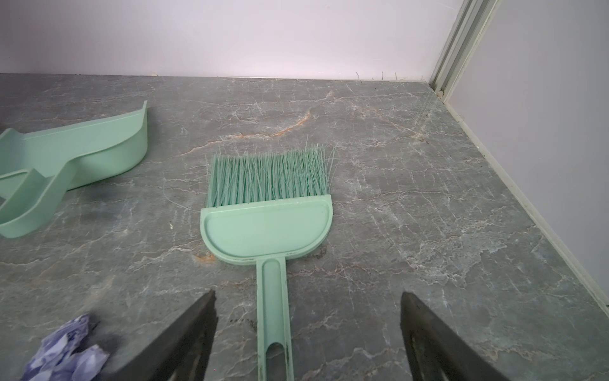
Give the straight-line distance between the brush at column 267, row 224 and the tool tip.
=> The straight-line distance between the gripper tips and the brush at column 267, row 224 is 0.108 m.
